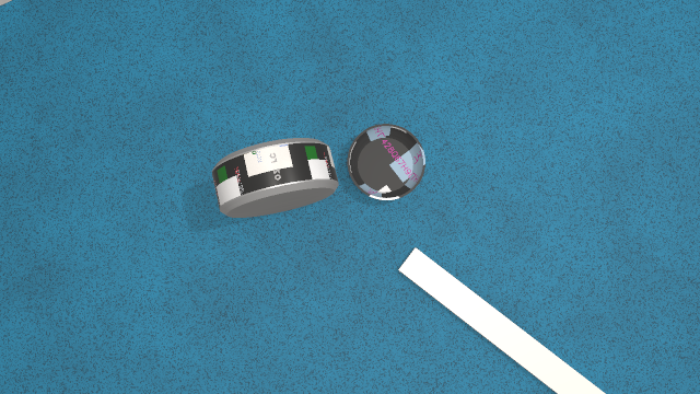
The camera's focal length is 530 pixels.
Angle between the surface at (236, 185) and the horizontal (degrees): 32 deg
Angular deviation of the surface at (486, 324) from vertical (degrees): 90 deg
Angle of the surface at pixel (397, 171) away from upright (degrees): 90 deg
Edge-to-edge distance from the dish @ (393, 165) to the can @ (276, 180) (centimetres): 1.7 cm
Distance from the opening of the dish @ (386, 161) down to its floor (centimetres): 1.1 cm
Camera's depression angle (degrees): 81 deg
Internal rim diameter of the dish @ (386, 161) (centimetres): 5.7 cm
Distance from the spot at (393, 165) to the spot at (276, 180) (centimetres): 11.7 cm
